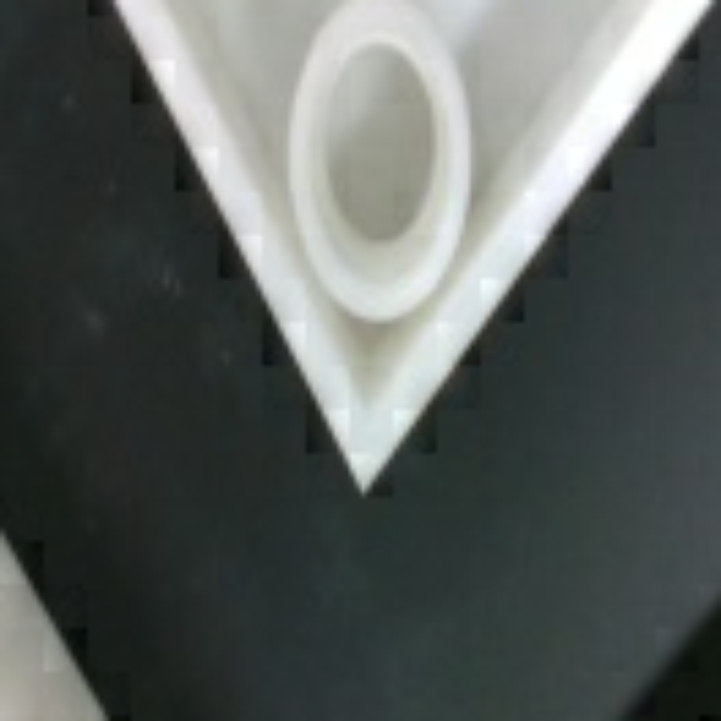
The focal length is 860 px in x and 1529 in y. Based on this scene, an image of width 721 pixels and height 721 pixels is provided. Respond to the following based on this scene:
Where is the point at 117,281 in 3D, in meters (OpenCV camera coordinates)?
(-0.051, -0.009, 0.185)

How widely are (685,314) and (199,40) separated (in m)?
0.11

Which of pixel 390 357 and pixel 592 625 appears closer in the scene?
pixel 390 357

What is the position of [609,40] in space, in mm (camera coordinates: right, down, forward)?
(46, -33, 161)

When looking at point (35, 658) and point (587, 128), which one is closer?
point (587, 128)

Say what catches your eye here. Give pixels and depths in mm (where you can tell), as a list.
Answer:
- round socket [374,139]: 179 mm
- white tray [603,8]

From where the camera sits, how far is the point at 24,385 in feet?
0.62

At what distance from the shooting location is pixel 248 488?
7.52 inches

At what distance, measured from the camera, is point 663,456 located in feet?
0.62

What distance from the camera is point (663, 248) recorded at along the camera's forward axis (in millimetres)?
183

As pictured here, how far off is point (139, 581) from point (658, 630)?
118 millimetres

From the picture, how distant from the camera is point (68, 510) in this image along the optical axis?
0.19 m

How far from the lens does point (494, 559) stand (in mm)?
193

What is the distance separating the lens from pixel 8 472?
0.19 m

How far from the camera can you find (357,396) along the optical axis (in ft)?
0.51

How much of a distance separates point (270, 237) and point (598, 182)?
74mm

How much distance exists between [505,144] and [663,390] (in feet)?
0.16
